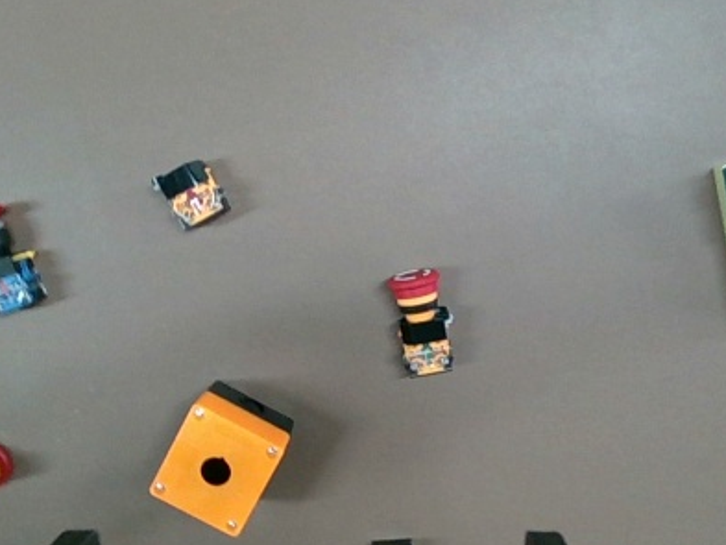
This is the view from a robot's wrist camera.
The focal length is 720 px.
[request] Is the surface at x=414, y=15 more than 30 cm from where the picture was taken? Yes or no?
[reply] yes
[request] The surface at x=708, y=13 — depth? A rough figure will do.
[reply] 51 cm
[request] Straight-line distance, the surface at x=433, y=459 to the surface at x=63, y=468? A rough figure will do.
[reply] 30 cm
